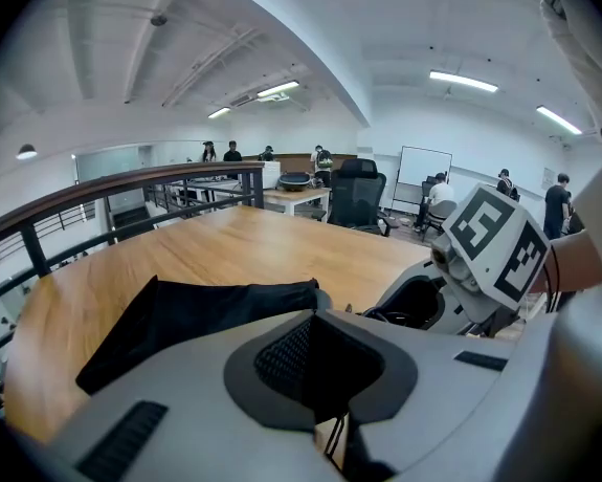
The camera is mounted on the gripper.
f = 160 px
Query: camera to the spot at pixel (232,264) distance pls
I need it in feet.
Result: The depth is 1.2 feet.
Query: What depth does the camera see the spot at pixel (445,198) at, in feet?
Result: I'd say 6.3 feet.
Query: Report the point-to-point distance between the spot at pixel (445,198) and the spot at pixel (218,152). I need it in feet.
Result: It comes to 23.0 feet.
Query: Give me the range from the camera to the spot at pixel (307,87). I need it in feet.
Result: Somewhere near 9.9 feet.
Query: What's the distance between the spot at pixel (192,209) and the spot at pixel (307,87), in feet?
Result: 14.5 feet or so.
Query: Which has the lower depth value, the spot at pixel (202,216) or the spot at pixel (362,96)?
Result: The spot at pixel (202,216) is in front.
